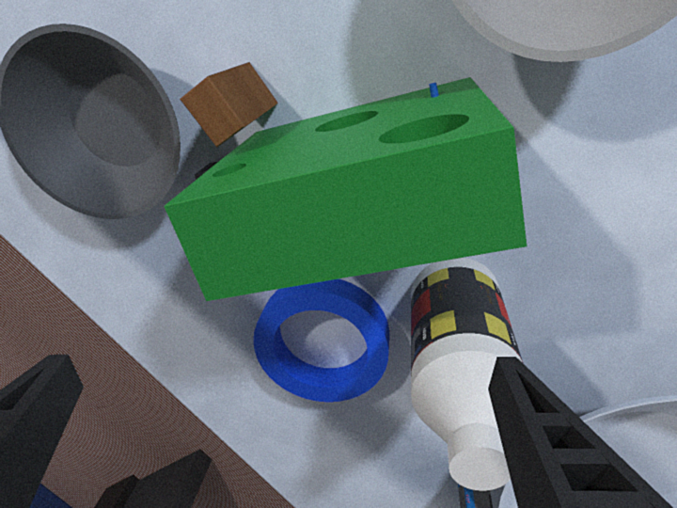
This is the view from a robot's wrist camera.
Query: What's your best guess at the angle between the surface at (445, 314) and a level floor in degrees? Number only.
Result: 90
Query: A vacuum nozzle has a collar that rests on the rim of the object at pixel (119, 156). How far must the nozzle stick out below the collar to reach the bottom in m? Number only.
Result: 0.032
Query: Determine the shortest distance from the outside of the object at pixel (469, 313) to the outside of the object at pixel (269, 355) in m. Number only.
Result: 0.024
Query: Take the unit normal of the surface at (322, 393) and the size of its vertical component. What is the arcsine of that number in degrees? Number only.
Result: 90
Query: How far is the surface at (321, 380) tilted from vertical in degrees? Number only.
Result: 0
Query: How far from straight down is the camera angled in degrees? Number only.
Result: 28
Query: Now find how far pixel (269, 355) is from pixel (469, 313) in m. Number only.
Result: 0.175
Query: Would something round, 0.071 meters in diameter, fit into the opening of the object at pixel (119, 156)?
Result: Yes
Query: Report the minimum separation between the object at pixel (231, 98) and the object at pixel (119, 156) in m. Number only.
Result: 0.026
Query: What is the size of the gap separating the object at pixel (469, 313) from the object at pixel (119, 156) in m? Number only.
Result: 0.183
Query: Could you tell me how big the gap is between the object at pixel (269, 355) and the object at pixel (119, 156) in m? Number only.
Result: 0.110
